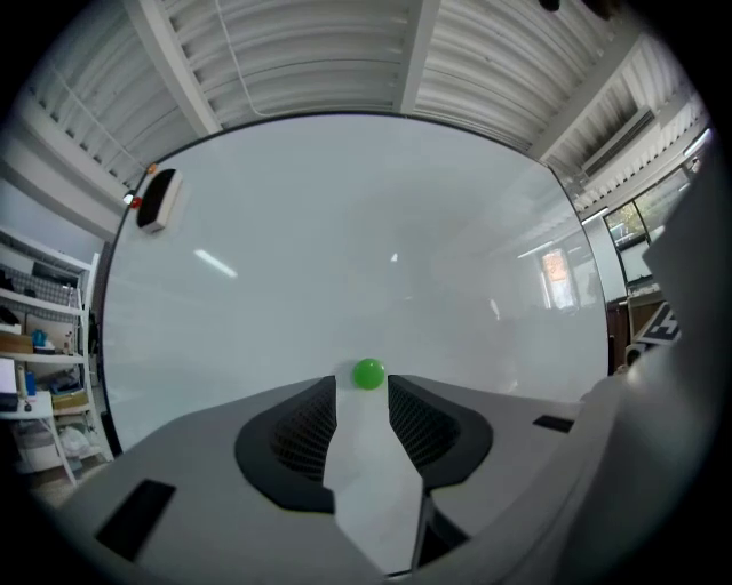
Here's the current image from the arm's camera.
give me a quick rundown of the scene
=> A gripper with two dark fingers is facing a big whiteboard, with a small green object by the fingertips. A black and white eraser-like block sits near the board's upper left corner. There are cluttered shelves on the left and a white corrugated ceiling with beams above.
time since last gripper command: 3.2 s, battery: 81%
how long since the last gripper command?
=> It's been 3.2 s since the last gripper command.
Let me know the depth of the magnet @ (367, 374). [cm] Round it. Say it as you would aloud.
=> sixteen centimetres
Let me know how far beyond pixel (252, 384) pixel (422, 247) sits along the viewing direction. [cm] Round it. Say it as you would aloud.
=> five centimetres
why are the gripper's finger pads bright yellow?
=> They're black, not yellow.
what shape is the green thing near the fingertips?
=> It looks round, like a small ball or dome.
